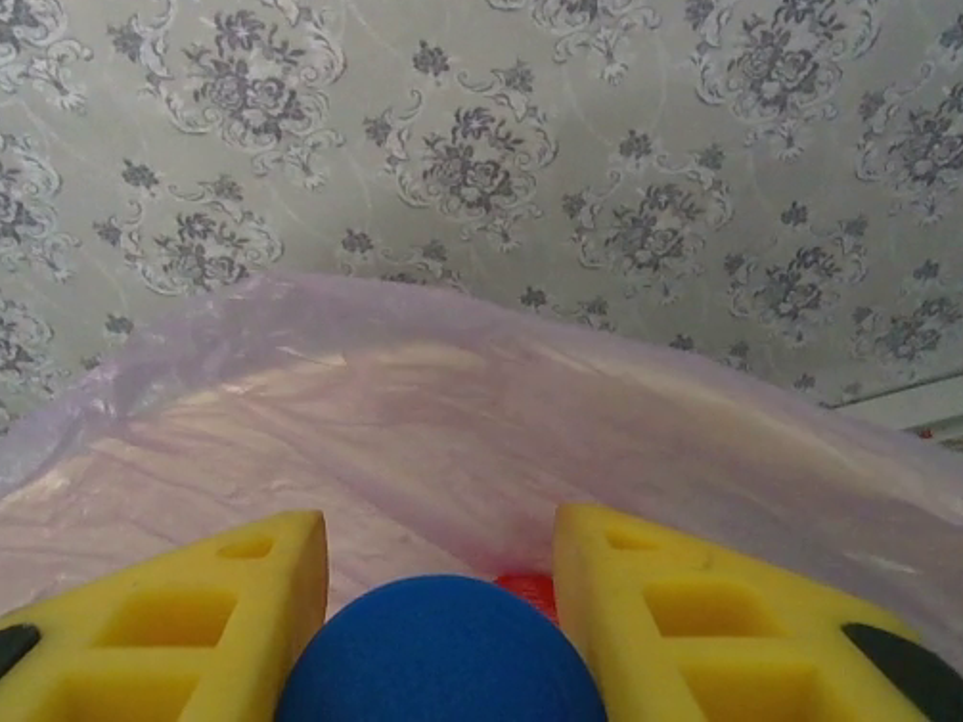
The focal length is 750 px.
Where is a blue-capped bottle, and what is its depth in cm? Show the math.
Position in the image: (439, 661)
Edge pixels: (309, 648), (573, 648)
Size in pixels = 573 - 309 = 264 px
Real size ≈ 2.5 cm
Depth = focal length × real size / size in pixels = 750 × 2.5 / 264 = 7.1 cm
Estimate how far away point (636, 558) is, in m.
0.076
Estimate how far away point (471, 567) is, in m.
0.185
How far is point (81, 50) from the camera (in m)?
0.239
